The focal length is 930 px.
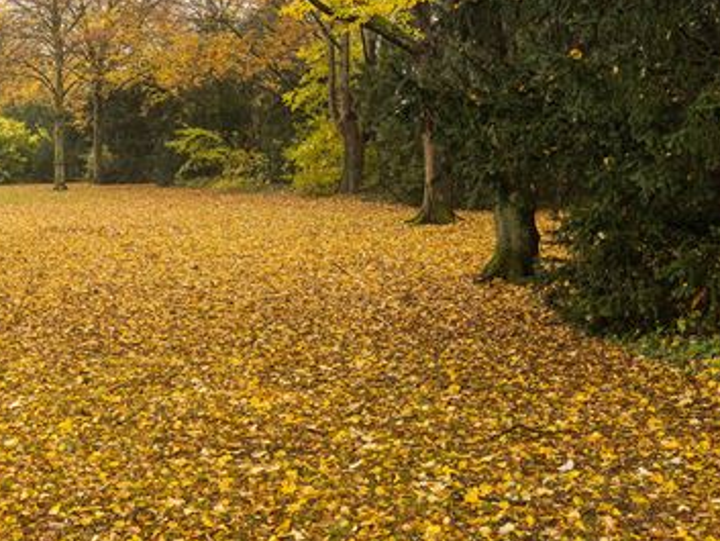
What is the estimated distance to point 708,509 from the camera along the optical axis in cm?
494

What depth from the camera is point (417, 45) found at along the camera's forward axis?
1146cm

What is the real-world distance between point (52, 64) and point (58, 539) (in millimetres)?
30572

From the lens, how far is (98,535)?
4.73m

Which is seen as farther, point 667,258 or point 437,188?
point 437,188

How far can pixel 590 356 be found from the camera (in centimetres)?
795

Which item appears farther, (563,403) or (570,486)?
(563,403)

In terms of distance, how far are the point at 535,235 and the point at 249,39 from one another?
2109 cm

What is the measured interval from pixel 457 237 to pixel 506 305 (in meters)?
6.44

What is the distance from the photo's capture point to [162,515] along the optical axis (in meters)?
4.95

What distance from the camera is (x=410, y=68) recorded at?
8.94 meters

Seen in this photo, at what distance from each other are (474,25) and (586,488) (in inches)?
248

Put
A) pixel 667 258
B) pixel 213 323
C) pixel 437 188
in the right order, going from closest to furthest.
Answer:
pixel 667 258 → pixel 213 323 → pixel 437 188

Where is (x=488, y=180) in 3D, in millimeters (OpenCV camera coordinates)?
(1199, -855, 8856)

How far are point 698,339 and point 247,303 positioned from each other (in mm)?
4908

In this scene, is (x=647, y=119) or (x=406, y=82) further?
(x=406, y=82)

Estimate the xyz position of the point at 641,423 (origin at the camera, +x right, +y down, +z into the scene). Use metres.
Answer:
(1.81, 0.98, 6.26)

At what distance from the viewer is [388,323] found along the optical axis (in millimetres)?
9352

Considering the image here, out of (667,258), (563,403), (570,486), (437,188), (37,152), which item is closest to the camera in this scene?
(570,486)

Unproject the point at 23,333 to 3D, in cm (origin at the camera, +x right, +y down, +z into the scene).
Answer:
(-344, 65, 927)

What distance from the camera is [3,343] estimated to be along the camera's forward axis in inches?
347

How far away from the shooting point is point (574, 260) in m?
8.94

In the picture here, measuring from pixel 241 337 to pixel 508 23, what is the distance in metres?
4.31
